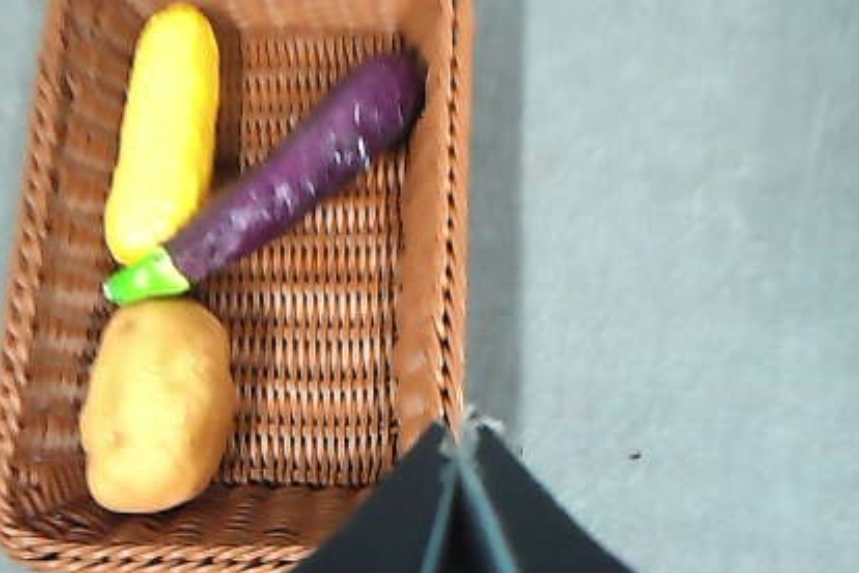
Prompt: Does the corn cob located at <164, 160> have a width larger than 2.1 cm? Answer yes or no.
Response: Yes

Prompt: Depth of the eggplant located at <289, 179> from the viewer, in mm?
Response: 406 mm

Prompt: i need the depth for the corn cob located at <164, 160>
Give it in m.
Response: 0.418 m

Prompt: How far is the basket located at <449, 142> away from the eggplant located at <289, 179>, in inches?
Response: 2.8 in

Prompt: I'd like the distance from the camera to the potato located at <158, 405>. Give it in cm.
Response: 37.6 cm

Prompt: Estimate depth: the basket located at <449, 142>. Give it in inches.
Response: 15.8 in

